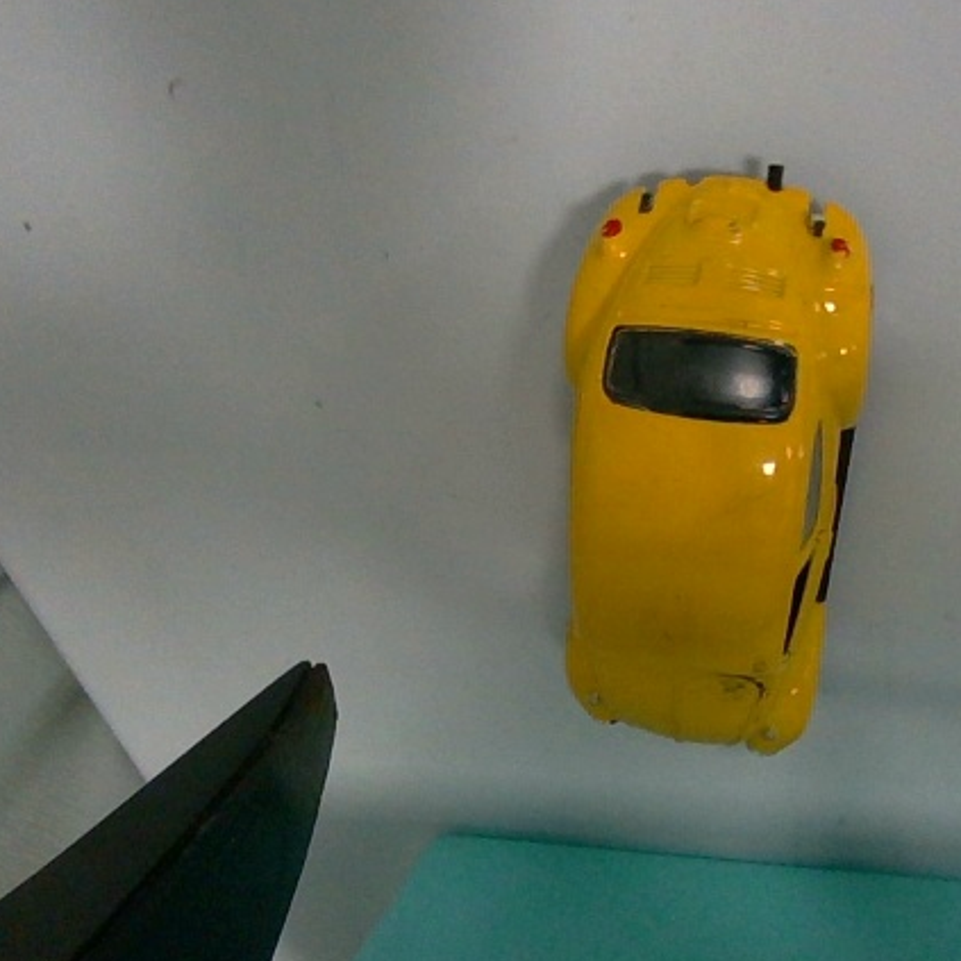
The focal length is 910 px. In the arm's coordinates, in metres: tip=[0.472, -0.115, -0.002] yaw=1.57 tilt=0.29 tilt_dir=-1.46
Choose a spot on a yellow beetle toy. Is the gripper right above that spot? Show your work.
Yellow beetle toy: at (705, 491)
Spot straight below the gripper: (723, 534)
Offset right in the picture ≈ -0.003 m
Offset up in the picture ≈ 0.005 m
Picture right, in the arm's axes = (cos(yaw), sin(yaw)) = (cos(1.57), sin(1.57)) = (0.001, 1.000)
Picture up, in the arm's axes = (-sin(yaw), cos(yaw)) = (-1.000, 0.001)
Move = offset right × picture right + offset up × picture up = -0.003 × (0.001, 1.000) + 0.005 × (-1.000, 0.001) = (-0.005, -0.003) m
Target = tip + move = (0.472, -0.115) + (-0.005, -0.003) = (0.467, -0.118) m
Distance to move = √((-0.005)² + (-0.003)²) = 0.006 m
Lined up (within 0.02 m)? 0.006 < 0.02, so yes
